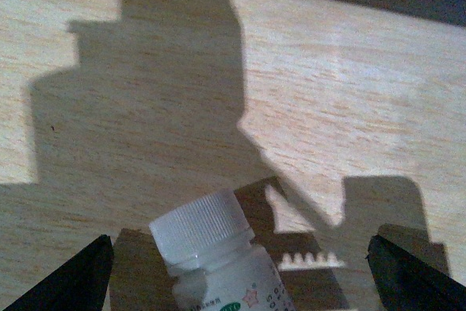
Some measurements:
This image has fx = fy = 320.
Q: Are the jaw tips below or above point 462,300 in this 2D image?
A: above
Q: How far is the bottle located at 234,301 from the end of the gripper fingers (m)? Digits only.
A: 0.028
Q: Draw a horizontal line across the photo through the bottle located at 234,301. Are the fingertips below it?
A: no
